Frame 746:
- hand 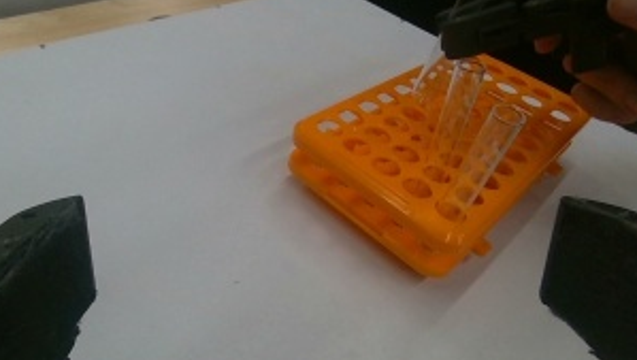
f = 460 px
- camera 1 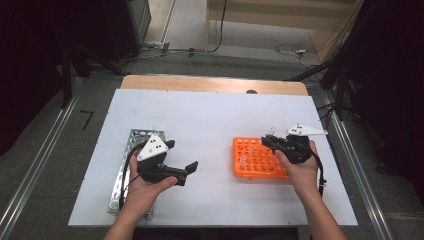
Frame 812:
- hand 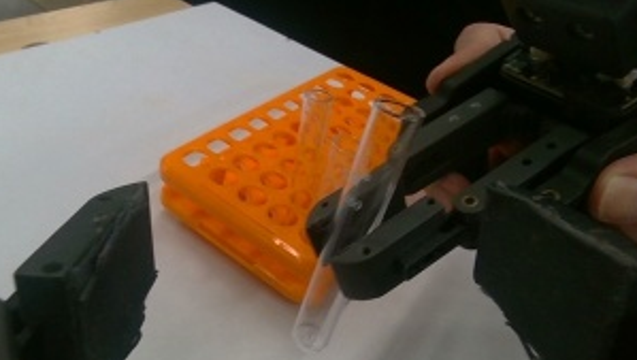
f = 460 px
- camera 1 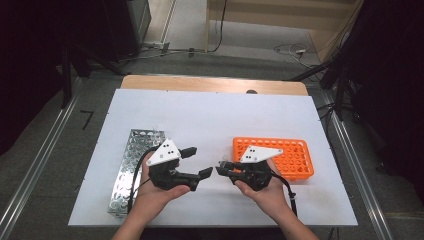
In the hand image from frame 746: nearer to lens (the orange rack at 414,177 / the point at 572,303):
The point at 572,303.
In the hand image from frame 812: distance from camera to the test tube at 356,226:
15.2cm.
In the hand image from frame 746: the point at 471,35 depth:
27.9cm.
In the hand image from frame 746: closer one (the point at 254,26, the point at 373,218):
The point at 373,218.
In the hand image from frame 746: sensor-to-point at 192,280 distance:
24.6cm.
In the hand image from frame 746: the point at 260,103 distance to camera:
39.0cm.
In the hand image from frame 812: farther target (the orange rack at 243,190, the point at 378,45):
The point at 378,45.
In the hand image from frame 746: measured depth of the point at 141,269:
24.3cm.
